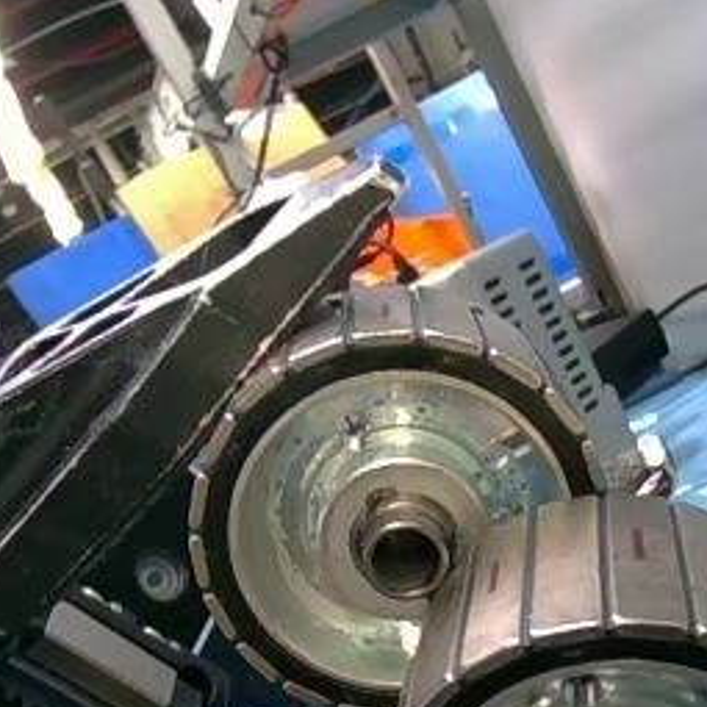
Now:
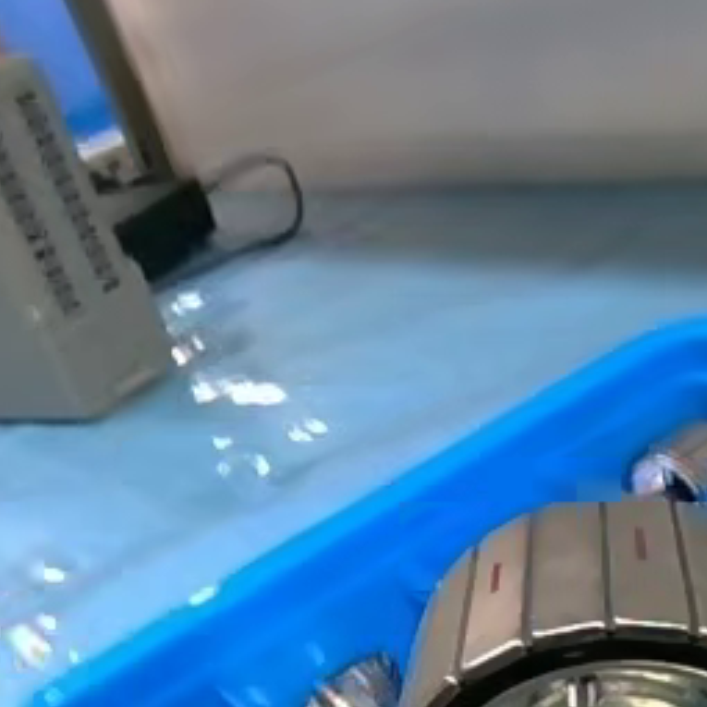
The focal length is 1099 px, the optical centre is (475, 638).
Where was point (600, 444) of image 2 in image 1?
out of view
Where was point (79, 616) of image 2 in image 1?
hidden
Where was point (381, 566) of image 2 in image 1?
out of view
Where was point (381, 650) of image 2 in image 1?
out of view
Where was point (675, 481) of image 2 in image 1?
out of view
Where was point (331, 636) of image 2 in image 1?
out of view
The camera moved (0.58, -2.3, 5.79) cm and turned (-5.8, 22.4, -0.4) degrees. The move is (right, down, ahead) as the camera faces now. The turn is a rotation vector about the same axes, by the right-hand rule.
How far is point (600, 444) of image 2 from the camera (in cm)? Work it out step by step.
In image 1: out of view, so can't triangulate
Depth ≈ 31.2 cm
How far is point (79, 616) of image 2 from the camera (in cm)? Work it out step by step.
In image 1: hidden, so can't triangulate
Depth ≈ 40.9 cm
